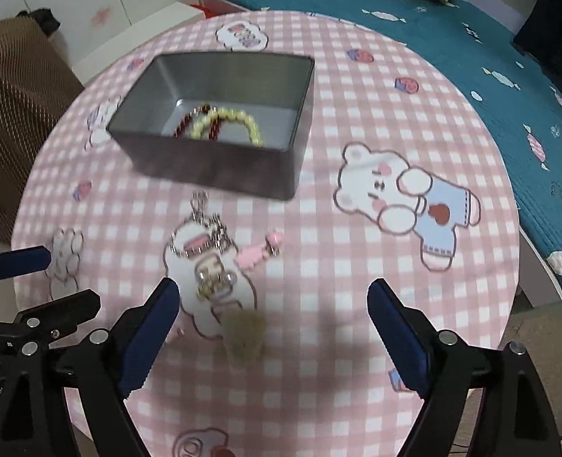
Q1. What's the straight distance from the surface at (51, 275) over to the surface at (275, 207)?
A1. about 23.4 cm

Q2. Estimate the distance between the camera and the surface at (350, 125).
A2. about 23.3 cm

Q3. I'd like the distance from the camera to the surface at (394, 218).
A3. about 20.2 cm

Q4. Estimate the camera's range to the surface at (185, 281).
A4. about 19.5 cm

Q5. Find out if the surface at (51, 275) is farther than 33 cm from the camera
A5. no

